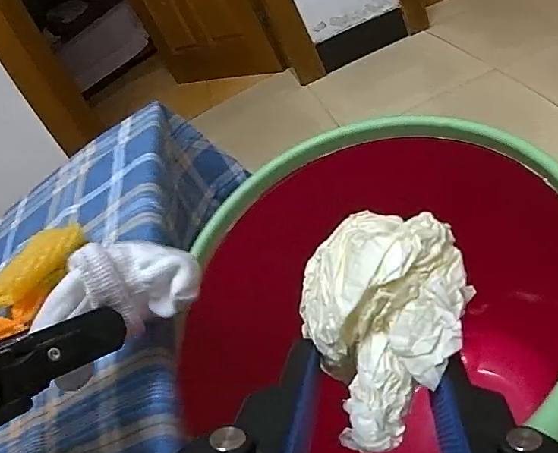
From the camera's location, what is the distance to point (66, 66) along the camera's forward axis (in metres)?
3.064

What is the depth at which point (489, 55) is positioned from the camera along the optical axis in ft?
4.226

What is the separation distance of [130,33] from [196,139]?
304.6 centimetres

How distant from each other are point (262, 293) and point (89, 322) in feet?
0.568

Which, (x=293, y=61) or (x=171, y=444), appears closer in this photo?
(x=171, y=444)

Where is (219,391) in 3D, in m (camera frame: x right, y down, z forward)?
(-0.039, 0.098, 0.269)

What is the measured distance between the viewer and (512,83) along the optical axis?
113.8 centimetres

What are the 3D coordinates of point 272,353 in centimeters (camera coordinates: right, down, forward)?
(-0.6, 9.4, 34.0)

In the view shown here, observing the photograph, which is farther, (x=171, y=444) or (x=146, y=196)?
(x=146, y=196)

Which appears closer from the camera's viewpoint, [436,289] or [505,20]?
[436,289]

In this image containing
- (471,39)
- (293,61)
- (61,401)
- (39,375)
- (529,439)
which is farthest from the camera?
(293,61)

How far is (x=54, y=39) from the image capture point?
10.598 feet

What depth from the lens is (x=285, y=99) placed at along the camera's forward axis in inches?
64.81

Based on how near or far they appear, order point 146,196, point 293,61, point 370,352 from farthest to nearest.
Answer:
point 293,61 → point 146,196 → point 370,352

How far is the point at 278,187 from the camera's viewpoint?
0.308 metres

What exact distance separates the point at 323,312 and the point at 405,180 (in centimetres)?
20.1

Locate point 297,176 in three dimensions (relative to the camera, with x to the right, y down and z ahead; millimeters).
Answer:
(12, -33, 307)

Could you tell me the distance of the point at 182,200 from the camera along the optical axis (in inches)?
16.69

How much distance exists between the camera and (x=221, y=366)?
0.286 m

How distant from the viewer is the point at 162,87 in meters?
2.486

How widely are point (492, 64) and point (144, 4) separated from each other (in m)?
1.633

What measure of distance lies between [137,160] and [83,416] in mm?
221

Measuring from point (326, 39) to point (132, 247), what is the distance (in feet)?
5.055
